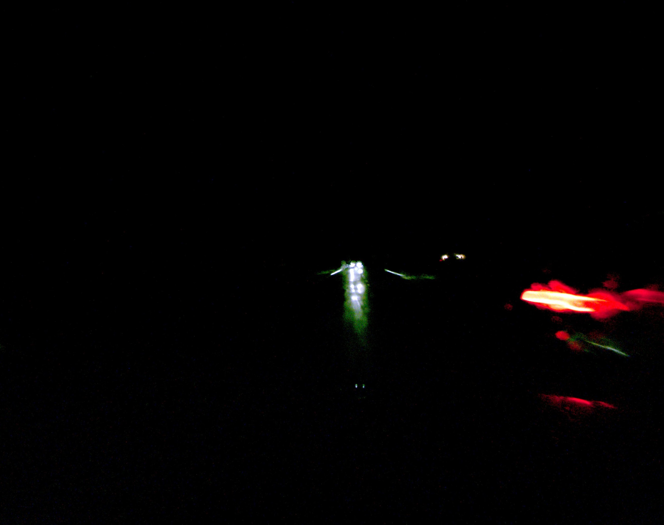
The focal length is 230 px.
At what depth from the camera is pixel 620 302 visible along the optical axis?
8.43ft

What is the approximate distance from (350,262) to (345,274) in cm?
4818

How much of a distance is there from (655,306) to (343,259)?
234ft

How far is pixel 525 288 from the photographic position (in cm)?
335

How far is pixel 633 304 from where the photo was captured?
2.62m

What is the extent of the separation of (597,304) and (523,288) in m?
0.80

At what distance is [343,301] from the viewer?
973cm

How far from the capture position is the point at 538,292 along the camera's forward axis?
3.08m

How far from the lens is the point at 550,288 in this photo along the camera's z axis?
3149 mm

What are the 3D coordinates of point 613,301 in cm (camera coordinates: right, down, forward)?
(308, 40, 256)

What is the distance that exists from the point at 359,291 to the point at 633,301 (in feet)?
34.3

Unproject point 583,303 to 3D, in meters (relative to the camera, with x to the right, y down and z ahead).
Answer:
(2.93, 0.45, 2.73)

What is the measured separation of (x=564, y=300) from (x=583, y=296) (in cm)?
29

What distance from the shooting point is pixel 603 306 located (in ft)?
8.54

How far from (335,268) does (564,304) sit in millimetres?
44877

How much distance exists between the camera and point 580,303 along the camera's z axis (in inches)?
107

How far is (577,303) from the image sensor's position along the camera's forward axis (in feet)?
9.01

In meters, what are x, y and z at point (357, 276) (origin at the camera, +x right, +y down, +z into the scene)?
(2.62, 1.24, 25.21)
